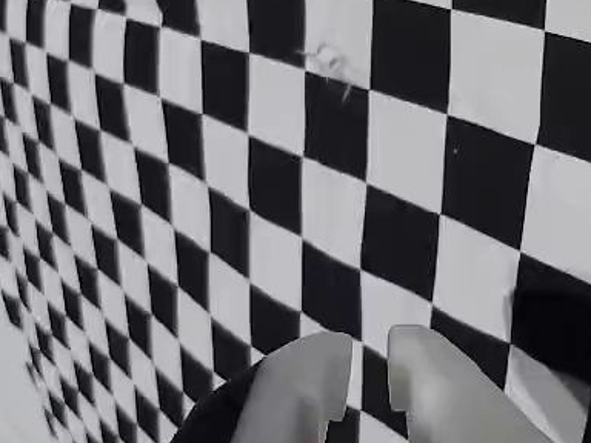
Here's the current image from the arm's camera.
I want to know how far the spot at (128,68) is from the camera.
around 24.2 cm
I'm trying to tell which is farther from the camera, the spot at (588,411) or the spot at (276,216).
the spot at (276,216)
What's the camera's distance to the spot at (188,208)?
around 23.7 cm
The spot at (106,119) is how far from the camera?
around 26.3 cm
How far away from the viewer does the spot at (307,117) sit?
around 18.4 cm
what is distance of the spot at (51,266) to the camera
around 34.8 cm
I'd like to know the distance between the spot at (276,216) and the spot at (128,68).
around 7.3 cm
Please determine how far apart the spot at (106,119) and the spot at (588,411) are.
around 17.8 cm
